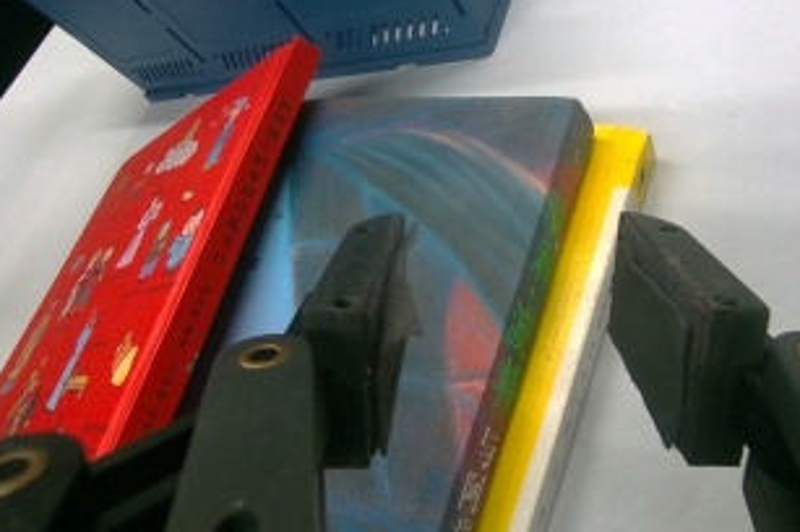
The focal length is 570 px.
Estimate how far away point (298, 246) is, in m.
0.18
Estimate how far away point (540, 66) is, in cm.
22.0
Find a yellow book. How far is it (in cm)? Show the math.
Pixel: (621, 162)
Endpoints: (540, 324), (600, 341)
Apparent span = √((600 − 540)² + (341 − 324)²) = 62 px
Actual span ≈ 1.7 cm
Distance from the camera = focal length × actual span ÷ apparent span = 570 × 1.7 ÷ 62 = 15.6 cm
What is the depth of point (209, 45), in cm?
29.0
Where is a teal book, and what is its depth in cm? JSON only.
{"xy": [470, 162], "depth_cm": 16.3}
